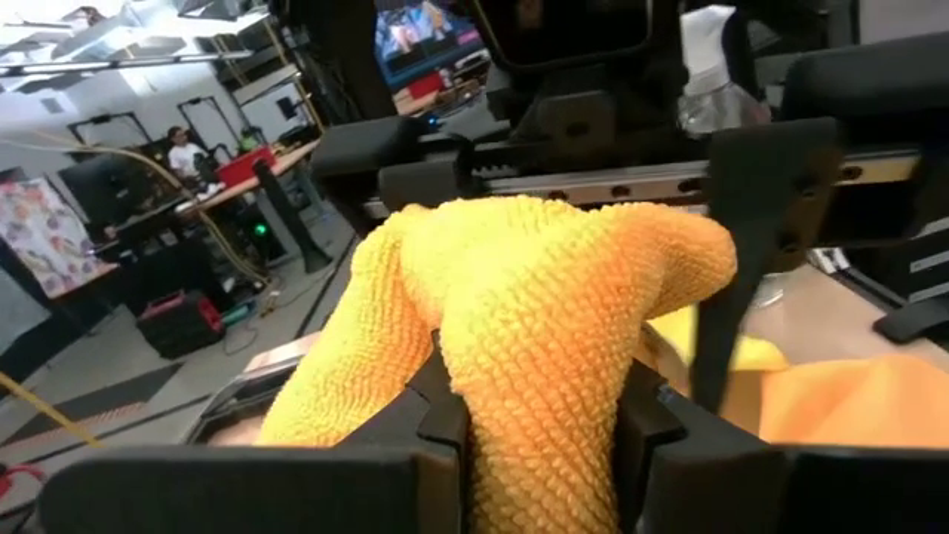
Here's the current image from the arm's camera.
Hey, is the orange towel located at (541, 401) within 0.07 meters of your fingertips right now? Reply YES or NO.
YES

